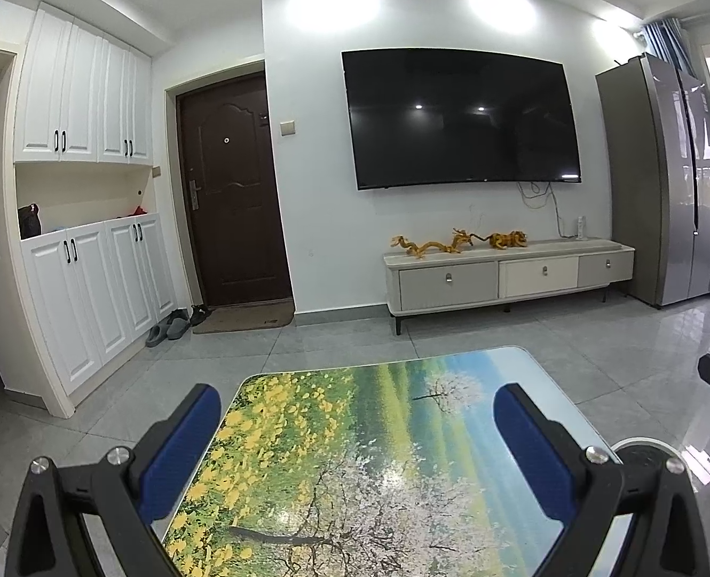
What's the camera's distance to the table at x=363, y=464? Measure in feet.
Around 1.3 ft
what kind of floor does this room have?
grey tile floor
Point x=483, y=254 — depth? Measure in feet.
Around 5.7 ft
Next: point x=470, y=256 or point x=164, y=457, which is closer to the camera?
Point x=164, y=457
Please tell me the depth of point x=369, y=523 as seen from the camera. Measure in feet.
Around 1.0 ft
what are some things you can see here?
tv, door, cabinets, fridge, table, shoes
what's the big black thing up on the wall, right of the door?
it's a large flat-screen tv.
